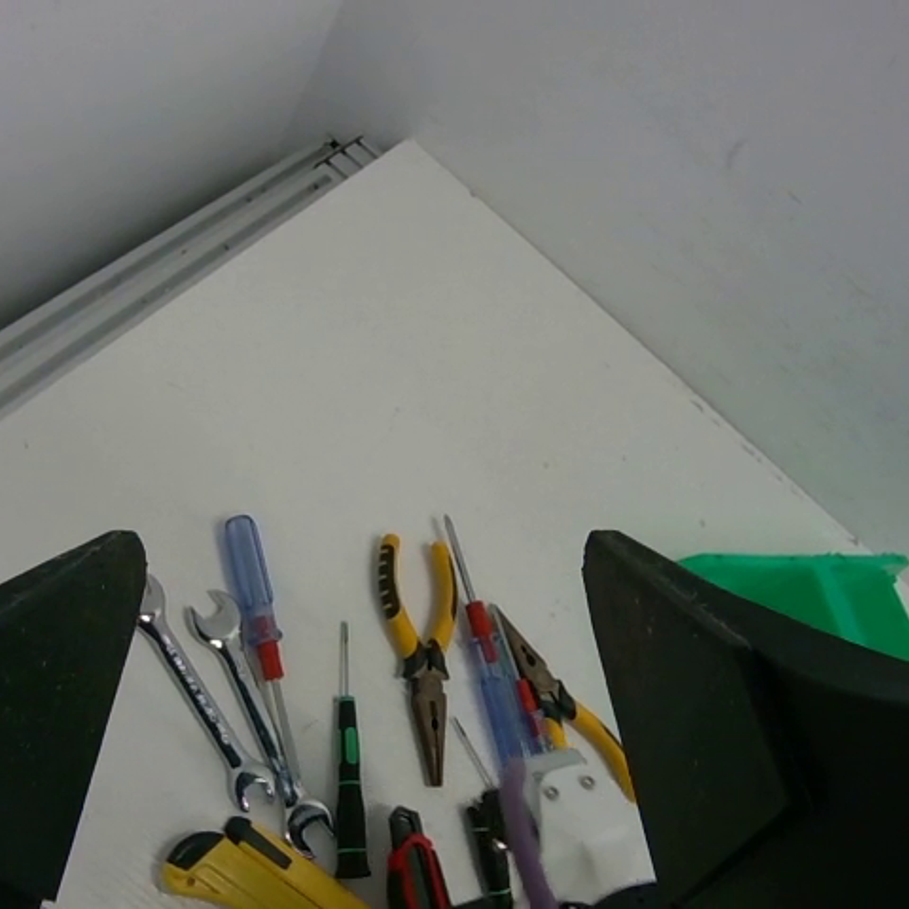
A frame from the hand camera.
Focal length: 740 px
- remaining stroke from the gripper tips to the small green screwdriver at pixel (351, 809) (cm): 3
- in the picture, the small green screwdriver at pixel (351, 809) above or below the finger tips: below
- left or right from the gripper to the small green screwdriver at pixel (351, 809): left
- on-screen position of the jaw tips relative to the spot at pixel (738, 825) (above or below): above
